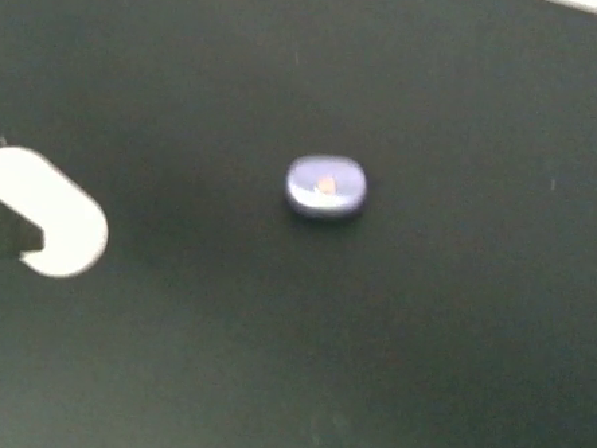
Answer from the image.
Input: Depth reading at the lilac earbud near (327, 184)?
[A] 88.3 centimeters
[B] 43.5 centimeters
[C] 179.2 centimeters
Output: B
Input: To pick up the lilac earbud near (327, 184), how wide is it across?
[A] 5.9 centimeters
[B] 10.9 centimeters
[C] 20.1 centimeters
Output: A
